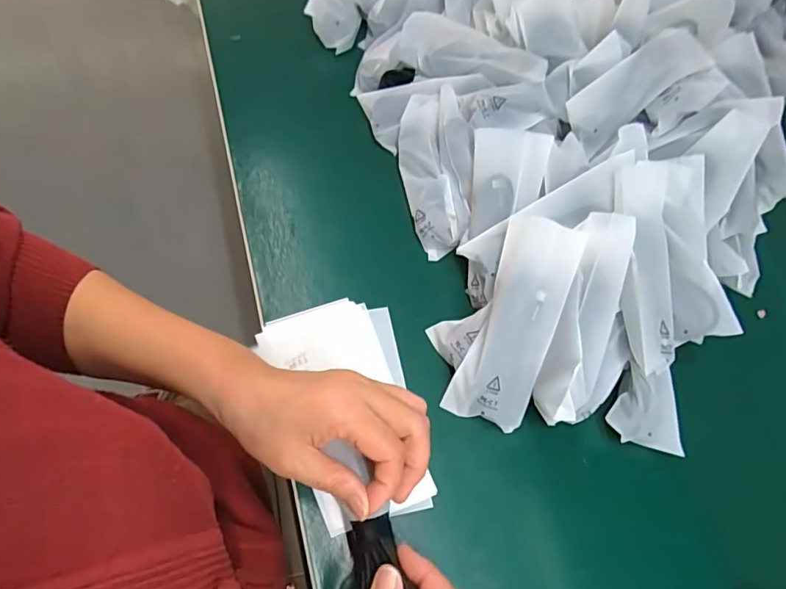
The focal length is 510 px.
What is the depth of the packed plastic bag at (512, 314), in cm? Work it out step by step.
Endpoints: (548, 219), (474, 417)
True size ≈ 15.6 cm
Size in the image = √((548 − 474)² + (417 − 219)²) = 211 px
Distance from the camera = focal length × true size ÷ size in the image = 510 × 15.6 ÷ 211 = 37.7 cm
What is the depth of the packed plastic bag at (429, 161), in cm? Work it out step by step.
Endpoints: (441, 86), (440, 258)
True size ≈ 14.6 cm
Size in the image = √((441 − 440)² + (258 − 86)²) = 172 px
Distance from the camera = focal length × true size ÷ size in the image = 510 × 14.6 ÷ 172 = 43.3 cm
